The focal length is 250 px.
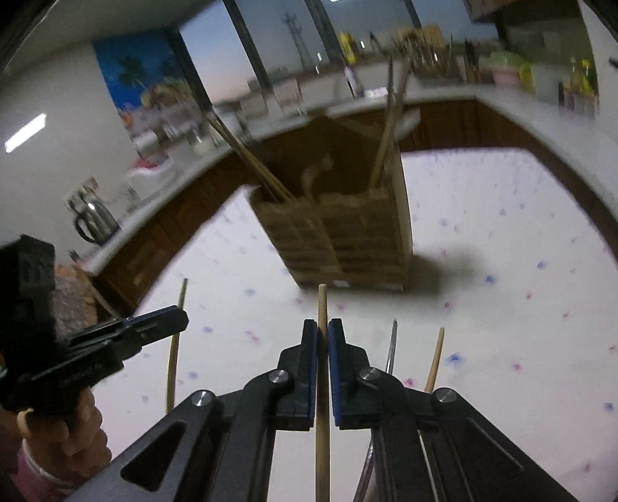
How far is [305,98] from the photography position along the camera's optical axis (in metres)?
1.598

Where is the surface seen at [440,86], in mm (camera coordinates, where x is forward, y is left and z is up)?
(1094, -756, 989)

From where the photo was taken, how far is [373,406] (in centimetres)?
6.5

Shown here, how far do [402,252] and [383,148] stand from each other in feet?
0.319

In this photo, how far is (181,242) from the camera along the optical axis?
1142mm

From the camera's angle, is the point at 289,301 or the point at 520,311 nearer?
the point at 520,311

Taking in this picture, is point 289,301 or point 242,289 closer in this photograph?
point 289,301

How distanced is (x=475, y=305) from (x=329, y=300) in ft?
0.522

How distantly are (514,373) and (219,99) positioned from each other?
2.589 m

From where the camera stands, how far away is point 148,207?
3.311 ft

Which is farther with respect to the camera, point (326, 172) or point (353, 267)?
point (353, 267)

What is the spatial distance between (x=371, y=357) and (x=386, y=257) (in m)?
0.097

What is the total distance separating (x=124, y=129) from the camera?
1228mm

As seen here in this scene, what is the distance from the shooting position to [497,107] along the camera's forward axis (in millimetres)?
570

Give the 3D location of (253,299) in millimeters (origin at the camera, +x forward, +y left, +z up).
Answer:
(328, 74, -64)

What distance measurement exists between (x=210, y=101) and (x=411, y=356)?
258.8 cm

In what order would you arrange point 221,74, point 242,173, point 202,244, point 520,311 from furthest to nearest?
1. point 221,74
2. point 242,173
3. point 202,244
4. point 520,311

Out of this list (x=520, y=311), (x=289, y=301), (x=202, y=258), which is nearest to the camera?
(x=520, y=311)

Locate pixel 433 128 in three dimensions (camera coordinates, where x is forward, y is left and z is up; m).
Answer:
(1.007, -0.594, 0.604)

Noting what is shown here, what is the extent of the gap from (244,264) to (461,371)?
0.343 metres

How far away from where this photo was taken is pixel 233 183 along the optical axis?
1.482 m

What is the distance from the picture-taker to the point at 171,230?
1091 millimetres

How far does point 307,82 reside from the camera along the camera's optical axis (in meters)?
1.515
